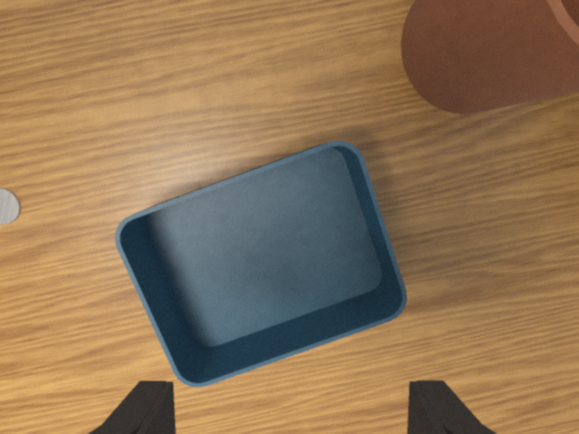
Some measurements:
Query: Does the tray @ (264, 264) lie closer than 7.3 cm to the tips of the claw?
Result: no
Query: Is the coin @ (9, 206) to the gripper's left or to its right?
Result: left
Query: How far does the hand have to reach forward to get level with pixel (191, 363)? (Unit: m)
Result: roughly 0.077 m
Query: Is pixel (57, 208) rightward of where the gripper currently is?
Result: no
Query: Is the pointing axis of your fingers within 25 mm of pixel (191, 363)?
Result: no
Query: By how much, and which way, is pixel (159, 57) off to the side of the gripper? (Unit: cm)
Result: left by 6.7 cm
